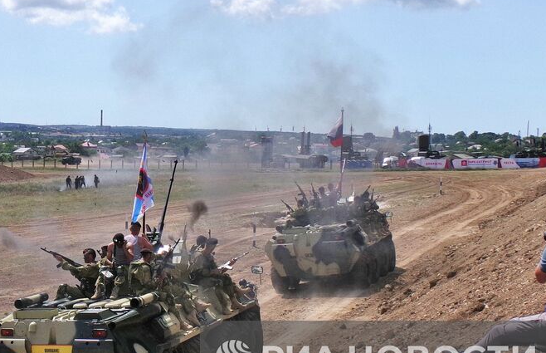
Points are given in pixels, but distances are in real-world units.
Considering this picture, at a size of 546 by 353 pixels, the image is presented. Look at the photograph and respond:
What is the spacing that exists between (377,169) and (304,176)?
1783 centimetres

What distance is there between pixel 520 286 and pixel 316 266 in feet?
30.1

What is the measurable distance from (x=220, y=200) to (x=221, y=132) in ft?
47.0

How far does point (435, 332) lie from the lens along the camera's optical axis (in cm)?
1069

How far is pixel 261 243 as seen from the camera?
32748 millimetres

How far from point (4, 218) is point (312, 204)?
68.7 feet

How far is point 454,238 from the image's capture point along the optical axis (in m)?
32.5

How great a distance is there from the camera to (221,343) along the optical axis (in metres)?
14.1

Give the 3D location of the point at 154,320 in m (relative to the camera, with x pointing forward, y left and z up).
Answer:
(12.16, 1.50, -1.81)

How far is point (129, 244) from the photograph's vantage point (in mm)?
15137

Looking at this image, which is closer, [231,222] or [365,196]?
[365,196]

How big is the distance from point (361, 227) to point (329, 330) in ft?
24.4

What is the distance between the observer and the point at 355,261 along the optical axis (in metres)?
21.6

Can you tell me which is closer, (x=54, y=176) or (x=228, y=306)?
(x=228, y=306)

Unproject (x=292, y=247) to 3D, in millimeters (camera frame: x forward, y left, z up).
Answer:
(21778, -425, -1580)

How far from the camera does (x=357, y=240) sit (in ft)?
72.8

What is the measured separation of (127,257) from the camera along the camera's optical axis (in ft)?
44.5

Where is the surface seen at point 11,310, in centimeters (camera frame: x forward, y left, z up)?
(2027, 558, -285)

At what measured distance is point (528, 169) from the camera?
3076 inches

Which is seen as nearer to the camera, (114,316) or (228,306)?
(114,316)

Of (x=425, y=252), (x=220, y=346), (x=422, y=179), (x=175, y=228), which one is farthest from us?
(x=422, y=179)

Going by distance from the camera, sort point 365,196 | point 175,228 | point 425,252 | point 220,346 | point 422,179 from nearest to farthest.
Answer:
1. point 220,346
2. point 365,196
3. point 425,252
4. point 175,228
5. point 422,179

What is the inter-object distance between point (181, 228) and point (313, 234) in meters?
13.4
